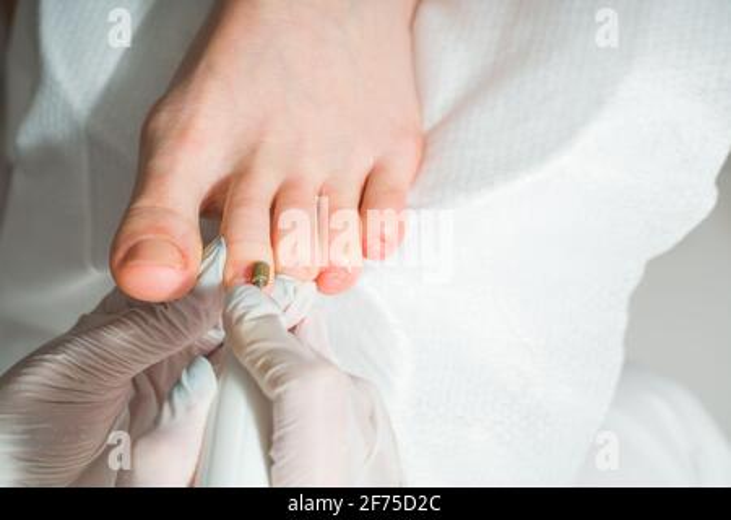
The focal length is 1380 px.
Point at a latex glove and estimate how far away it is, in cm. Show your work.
Pixel: (309, 397)
Endpoints: (237, 288), (367, 485)
Size in the image = sqrt((367 - 237)^2 + (485 - 288)^2) = 236 px
Physical size ≈ 7.3 cm
Distance = focal length * physical size / size in the image = 1380 * 7.3 / 236 = 42.7 cm
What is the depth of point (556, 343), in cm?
52.4
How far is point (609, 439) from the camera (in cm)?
55.7
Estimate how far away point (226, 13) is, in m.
0.546
